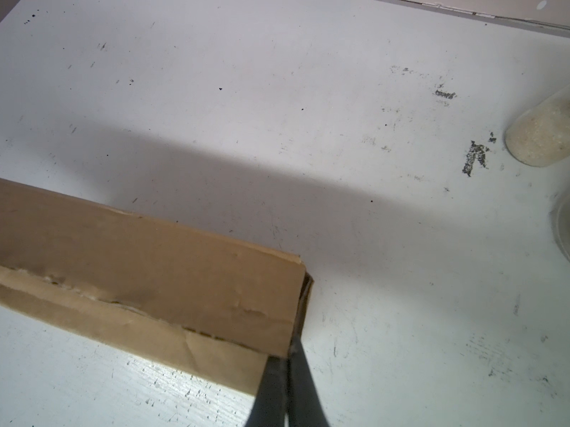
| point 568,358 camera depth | 229 mm. |
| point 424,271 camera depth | 262 mm. |
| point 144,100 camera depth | 362 mm. |
